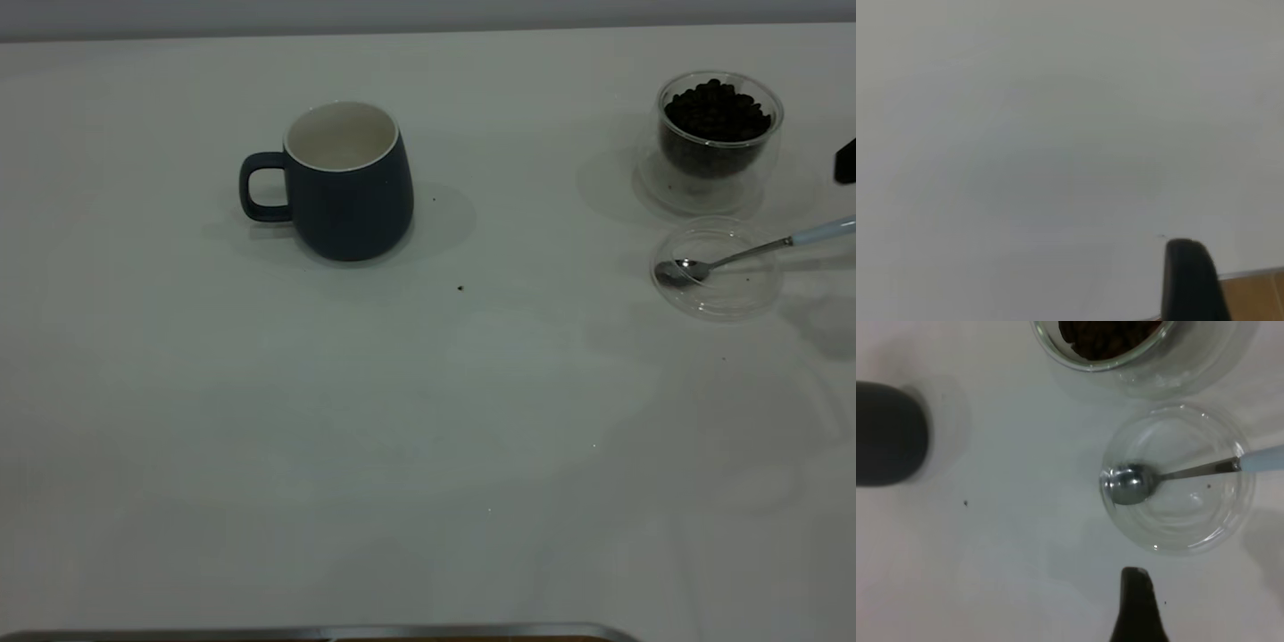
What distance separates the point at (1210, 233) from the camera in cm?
46.6 cm
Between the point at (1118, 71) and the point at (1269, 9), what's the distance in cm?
15.4 cm
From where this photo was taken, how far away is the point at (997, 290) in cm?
45.5 cm
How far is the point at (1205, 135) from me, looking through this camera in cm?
50.0 cm
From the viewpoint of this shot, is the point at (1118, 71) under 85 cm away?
yep
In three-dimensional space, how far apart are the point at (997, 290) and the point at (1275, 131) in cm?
25.9 cm
